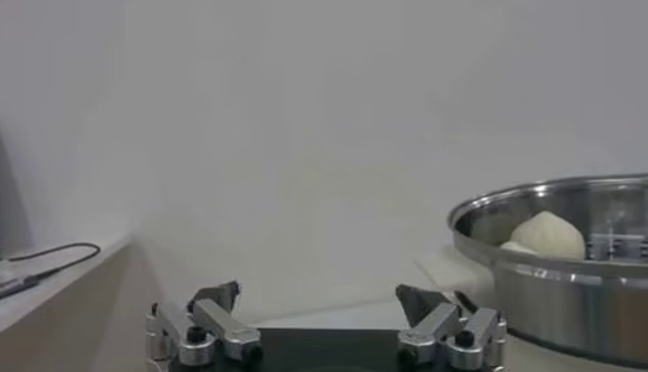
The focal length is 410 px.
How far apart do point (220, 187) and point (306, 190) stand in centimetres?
15.0

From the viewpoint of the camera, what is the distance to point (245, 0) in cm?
68.4

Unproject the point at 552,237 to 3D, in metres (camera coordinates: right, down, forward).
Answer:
(0.251, 0.058, 0.461)

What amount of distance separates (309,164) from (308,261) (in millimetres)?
170

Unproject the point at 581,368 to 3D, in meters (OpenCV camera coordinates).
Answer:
(0.187, 0.133, 0.302)

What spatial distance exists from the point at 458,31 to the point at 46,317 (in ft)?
2.950

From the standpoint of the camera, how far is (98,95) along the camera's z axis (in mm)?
696

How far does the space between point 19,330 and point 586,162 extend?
1076 millimetres

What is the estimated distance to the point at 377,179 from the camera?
71.0 cm

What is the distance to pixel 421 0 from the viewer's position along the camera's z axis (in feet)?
2.255

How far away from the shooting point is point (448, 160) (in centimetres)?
70.9

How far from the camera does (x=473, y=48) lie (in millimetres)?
696

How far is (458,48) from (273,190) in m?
0.391

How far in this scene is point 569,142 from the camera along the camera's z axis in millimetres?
714

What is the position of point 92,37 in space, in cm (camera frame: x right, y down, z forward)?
(-40.3, -25.8, 68.9)

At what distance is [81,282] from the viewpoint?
724mm

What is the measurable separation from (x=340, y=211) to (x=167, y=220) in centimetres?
30.9

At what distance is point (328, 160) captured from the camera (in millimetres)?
706
